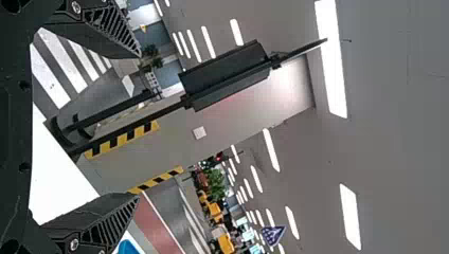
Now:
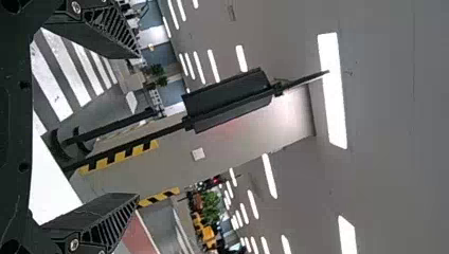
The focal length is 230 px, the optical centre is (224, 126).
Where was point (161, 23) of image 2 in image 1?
[151, 1]
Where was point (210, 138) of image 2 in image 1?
[210, 115]
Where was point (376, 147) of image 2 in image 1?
[376, 114]
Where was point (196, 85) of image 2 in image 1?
[192, 64]
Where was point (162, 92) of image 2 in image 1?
[158, 74]
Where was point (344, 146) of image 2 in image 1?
[345, 115]
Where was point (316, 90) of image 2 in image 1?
[314, 60]
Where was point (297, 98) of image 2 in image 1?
[295, 70]
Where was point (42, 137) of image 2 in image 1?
[44, 123]
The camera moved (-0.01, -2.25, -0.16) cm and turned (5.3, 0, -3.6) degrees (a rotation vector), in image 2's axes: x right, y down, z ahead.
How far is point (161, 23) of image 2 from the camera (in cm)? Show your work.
Match in image 1: (151, 1)
Lens distortion: small
With the camera's turn undone = (151, 1) rotated by (-5.3, 0, 3.6) degrees = (161, 23)
Parallax in x = 161 - 161 = 0 px, too small to triangulate
Depth by eye ≈ 1206.7 cm
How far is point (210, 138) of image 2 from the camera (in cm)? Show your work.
Match in image 1: (210, 115)
Lens distortion: small
With the camera's turn undone = (210, 115) rotated by (-5.3, 0, 3.6) degrees = (210, 135)
Parallax in y = 135 - 138 = -3 px, too small to triangulate
Depth by eye ≈ 261.1 cm
